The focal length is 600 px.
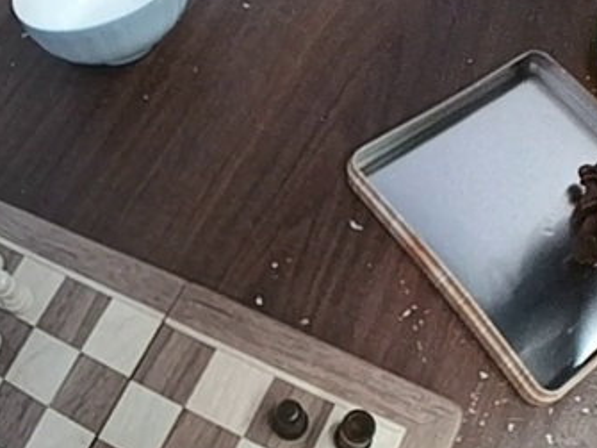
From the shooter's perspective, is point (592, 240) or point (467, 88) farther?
point (467, 88)

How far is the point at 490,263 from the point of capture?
310 millimetres

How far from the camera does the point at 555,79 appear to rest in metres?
0.375

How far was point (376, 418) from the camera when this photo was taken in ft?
0.814

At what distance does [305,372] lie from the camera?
0.259m

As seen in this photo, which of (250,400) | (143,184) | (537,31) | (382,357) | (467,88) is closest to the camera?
(250,400)

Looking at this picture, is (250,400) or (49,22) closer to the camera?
(250,400)

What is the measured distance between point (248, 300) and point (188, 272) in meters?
0.037

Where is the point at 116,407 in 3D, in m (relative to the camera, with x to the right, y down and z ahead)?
(-0.081, 0.082, 0.252)

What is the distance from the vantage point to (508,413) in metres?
0.272

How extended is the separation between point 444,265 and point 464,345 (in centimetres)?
4.3

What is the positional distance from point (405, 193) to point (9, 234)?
21.9 cm

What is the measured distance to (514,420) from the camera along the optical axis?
270mm

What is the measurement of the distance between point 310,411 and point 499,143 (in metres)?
0.200

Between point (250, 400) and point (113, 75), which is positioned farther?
point (113, 75)

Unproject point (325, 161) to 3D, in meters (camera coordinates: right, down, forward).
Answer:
(0.016, -0.036, 0.347)

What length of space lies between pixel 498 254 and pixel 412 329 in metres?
0.065

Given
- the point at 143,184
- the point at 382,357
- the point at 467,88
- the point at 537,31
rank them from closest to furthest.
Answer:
the point at 382,357, the point at 143,184, the point at 467,88, the point at 537,31

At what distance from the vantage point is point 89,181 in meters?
0.346

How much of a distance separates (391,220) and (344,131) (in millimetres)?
69

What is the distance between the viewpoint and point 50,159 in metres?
0.356

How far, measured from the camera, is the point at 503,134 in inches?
13.90

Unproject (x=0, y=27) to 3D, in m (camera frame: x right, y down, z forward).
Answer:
(-0.235, -0.166, 0.430)
